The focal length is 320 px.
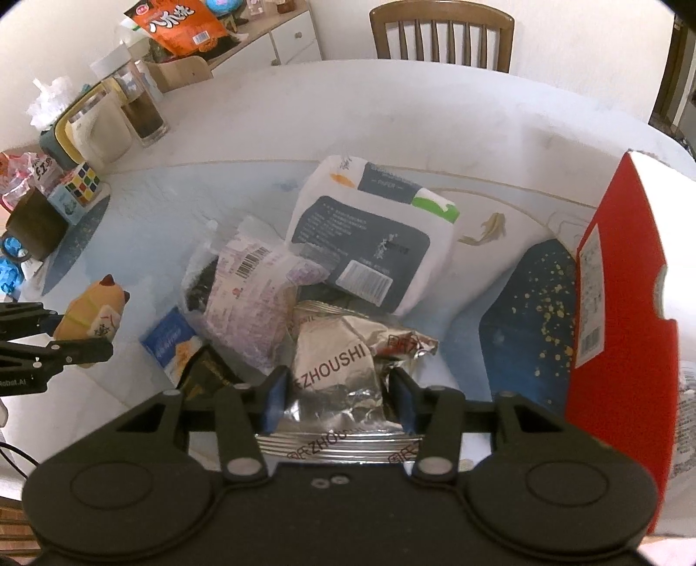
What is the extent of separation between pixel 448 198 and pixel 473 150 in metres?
0.084

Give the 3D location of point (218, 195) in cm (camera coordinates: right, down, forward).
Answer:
(-13.7, -11.2, 32.7)

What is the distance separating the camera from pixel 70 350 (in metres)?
0.164

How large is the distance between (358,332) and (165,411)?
0.270 feet

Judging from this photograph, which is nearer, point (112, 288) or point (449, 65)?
point (112, 288)

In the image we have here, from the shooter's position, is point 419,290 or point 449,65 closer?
point 419,290

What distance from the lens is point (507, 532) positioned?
1.42 inches

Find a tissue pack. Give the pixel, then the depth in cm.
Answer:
(370, 235), 20.5 cm

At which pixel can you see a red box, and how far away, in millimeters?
[618,305], 132 millimeters

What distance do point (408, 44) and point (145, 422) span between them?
1.177 metres

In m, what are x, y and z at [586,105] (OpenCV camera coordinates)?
(0.374, -0.294, 0.322)

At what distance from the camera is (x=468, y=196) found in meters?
0.266

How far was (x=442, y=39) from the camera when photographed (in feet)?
2.563

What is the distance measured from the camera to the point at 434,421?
2.96 inches

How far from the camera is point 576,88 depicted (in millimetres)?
727

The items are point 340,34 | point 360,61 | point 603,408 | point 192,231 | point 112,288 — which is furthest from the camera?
point 340,34

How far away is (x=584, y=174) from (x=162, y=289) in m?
0.453

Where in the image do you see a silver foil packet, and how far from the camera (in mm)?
[337,375], 124 mm

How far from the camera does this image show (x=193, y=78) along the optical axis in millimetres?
572

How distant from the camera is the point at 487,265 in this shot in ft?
0.753

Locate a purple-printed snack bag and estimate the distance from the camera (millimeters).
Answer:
(257,301), 188 millimeters
